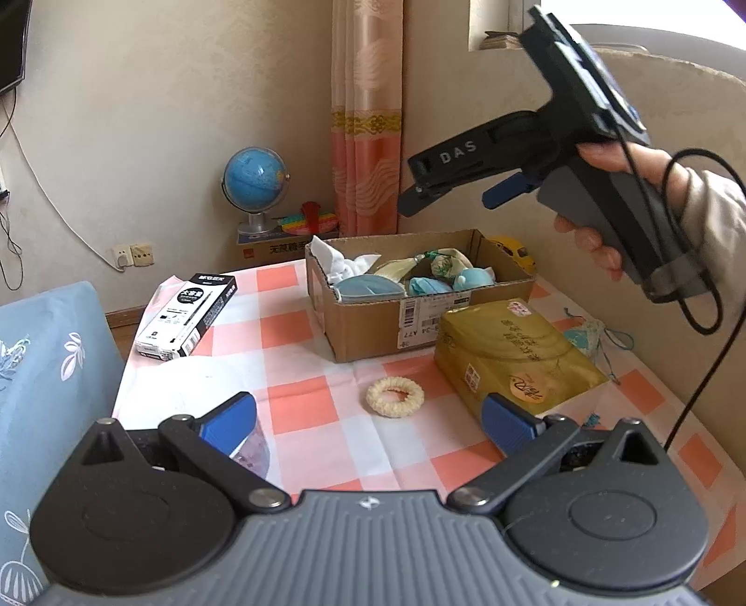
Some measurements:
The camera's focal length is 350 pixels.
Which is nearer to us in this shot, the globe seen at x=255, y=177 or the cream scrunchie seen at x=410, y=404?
cream scrunchie
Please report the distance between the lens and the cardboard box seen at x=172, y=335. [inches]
13.1
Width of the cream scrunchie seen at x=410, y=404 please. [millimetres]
48
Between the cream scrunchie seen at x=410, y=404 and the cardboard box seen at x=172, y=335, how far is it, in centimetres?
25.8
